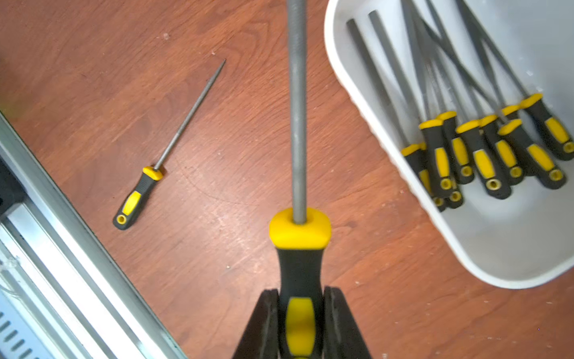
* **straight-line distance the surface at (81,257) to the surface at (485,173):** 14.8 inches
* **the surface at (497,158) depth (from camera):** 8.5 inches
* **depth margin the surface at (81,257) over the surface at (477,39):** 2.7 inches
